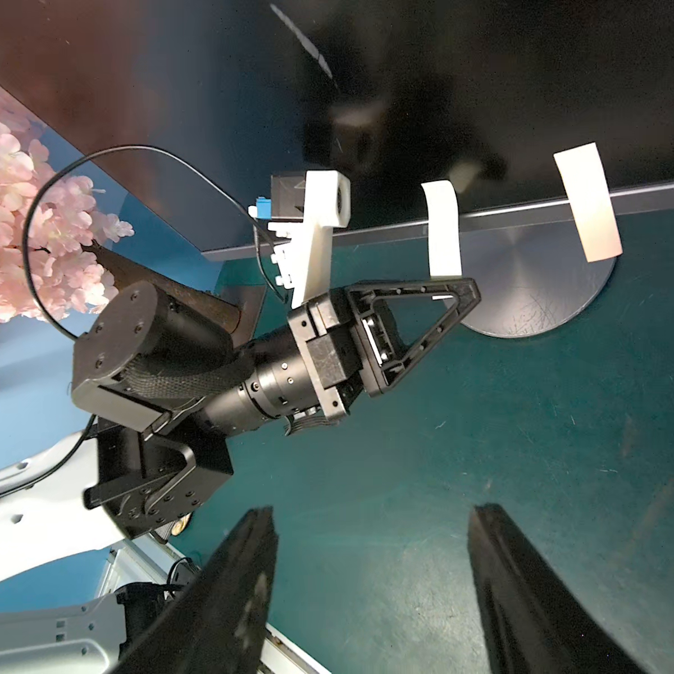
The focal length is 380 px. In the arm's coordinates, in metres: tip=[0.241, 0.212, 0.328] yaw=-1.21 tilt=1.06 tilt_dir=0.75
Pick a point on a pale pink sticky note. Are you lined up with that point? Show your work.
Pale pink sticky note: at (579, 162)
Going straight down, the gripper lands at: (571, 531)
Error right in the image ≈ 0.074 m
Error up in the image ≈ 0.161 m
Image right, in the arm's axes = (cos(yaw), sin(yaw)) = (cos(-1.21), sin(-1.21)) = (0.353, -0.936)
Image up, in the arm's axes = (-sin(yaw), cos(yaw)) = (0.936, 0.353)
Move = error right × image right + error up × image up = 0.074 × (0.353, -0.936) + 0.161 × (0.936, 0.353) = (0.177, -0.012) m
Target = tip + move = (0.241, 0.212) + (0.177, -0.012) = (0.418, 0.200) m
Distance to move = √(0.177² + (-0.012)²) = 0.177 m
Lined up (within 0.02 m)? 0.177 ≥ 0.02, so no
